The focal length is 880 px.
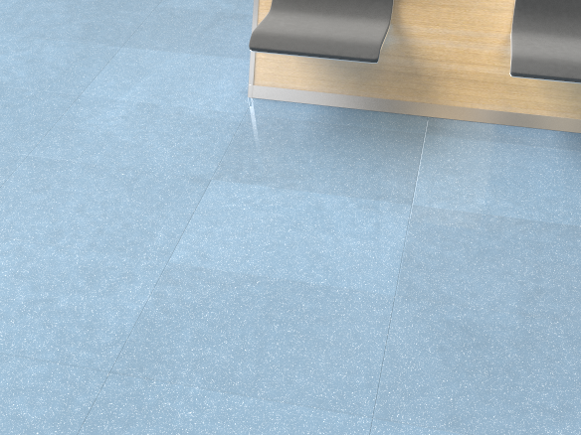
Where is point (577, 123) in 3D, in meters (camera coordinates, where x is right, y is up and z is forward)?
(1.14, 0.37, 3.51)

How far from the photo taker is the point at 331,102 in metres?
3.69

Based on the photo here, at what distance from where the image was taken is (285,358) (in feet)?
8.30

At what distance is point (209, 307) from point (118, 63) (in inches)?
68.1

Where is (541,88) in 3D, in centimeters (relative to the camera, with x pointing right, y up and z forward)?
(100, 51, 350)

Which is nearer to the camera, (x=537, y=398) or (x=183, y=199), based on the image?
(x=537, y=398)

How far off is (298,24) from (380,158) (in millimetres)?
615

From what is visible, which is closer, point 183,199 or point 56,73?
point 183,199

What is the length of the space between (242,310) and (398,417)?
60 cm

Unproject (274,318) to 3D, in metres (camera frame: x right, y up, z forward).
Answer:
(-0.05, -0.30, 2.66)

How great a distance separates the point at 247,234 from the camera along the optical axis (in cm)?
299

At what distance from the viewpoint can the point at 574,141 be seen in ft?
11.4

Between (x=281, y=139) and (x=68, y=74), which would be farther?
(x=68, y=74)

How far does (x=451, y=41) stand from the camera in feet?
11.5

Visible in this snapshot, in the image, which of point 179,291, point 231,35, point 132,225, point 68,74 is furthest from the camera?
point 231,35

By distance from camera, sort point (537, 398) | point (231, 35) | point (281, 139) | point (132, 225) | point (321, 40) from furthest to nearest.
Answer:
1. point (231, 35)
2. point (281, 139)
3. point (321, 40)
4. point (132, 225)
5. point (537, 398)

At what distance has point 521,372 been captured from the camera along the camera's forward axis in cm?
249

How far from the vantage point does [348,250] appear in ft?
9.57

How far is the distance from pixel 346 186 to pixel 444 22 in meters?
0.84

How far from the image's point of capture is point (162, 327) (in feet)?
8.63

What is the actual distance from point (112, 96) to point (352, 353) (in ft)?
5.85

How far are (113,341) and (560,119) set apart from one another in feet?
6.54

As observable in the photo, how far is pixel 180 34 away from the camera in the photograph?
14.0ft
